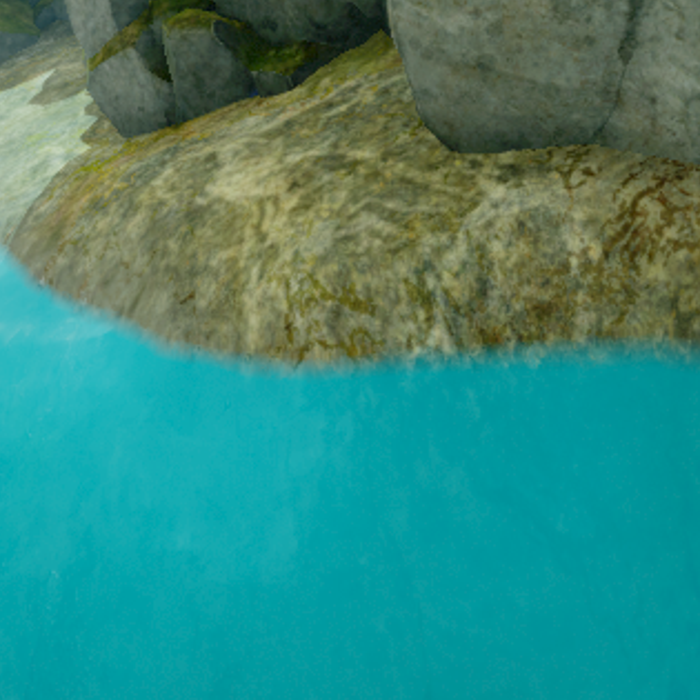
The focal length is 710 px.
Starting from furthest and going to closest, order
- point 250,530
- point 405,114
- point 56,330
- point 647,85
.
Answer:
point 56,330 > point 405,114 > point 250,530 > point 647,85

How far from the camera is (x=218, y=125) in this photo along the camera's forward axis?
1100 cm

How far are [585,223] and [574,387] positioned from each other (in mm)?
1546

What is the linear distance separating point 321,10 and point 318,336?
6.13 metres

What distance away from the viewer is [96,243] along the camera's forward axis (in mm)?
9995

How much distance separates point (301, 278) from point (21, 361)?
4.99 metres

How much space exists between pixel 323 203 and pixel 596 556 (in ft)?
14.7

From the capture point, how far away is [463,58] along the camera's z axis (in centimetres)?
668

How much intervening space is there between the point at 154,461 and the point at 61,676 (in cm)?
236

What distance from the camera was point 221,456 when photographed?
8.05m

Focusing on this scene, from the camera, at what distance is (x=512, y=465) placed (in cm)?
694

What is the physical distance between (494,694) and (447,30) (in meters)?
6.24

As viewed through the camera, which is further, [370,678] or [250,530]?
[250,530]

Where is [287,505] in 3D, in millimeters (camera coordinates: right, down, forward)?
(-625, 1502, 7635)

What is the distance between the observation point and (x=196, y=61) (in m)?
11.4

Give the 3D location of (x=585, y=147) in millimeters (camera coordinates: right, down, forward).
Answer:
(2443, -2116, 7060)

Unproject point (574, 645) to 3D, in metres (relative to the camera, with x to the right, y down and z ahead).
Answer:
(2.00, 2.53, 6.81)

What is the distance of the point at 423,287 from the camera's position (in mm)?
7128

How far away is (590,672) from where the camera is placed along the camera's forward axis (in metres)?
6.76

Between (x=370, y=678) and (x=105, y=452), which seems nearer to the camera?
(x=370, y=678)

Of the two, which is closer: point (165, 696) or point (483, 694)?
point (483, 694)

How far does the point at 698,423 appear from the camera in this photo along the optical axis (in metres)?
6.23

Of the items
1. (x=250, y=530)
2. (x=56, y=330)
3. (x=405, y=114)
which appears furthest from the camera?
(x=56, y=330)
